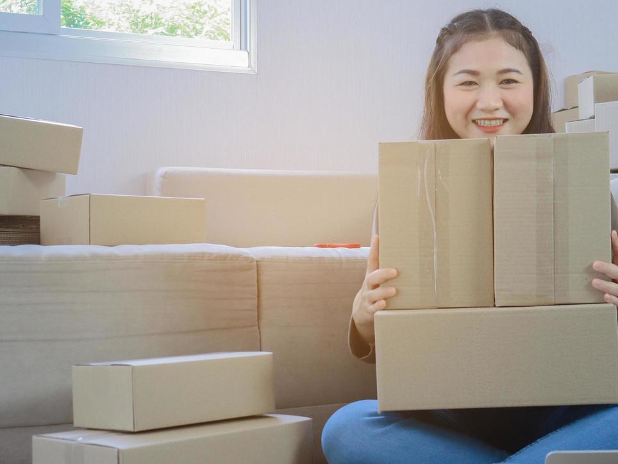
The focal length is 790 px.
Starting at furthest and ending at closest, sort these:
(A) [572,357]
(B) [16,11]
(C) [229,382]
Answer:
(B) [16,11] > (C) [229,382] > (A) [572,357]

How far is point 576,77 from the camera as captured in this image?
2.86m

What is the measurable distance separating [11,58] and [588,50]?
2.08m

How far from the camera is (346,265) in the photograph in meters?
1.54

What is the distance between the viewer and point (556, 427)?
3.65 ft

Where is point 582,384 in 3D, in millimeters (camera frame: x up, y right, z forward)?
(-193, 347, 990)

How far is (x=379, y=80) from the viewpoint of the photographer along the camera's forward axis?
272 cm

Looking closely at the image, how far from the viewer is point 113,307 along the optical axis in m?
1.39

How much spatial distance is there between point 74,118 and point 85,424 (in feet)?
4.67

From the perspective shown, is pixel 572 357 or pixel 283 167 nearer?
pixel 572 357

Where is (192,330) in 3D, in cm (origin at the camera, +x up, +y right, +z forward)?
(-18, -21, 144)

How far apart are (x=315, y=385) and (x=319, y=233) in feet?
2.82

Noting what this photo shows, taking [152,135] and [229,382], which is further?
[152,135]

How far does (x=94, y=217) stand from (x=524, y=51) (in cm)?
88

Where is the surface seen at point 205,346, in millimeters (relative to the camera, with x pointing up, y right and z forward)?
(-208, -189, 1448)

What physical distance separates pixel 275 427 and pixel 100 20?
177cm

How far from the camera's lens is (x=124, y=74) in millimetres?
2453

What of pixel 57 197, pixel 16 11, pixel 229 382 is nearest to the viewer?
pixel 229 382

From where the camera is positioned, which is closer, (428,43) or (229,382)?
(229,382)

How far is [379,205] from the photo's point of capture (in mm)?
995

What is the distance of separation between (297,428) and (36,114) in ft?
5.03

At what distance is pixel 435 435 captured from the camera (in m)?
1.10

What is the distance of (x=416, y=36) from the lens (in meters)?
2.77
